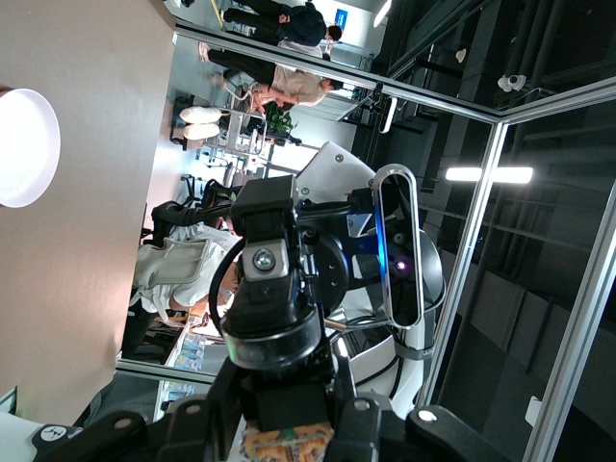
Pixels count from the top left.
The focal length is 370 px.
- sensor-to-point at (462, 110) distance (centimetres): 121
- Euclidean the point at (94, 247)–the point at (130, 262) (centimetres): 30
- the point at (416, 94)/the point at (94, 247) closer to camera: point at (94, 247)
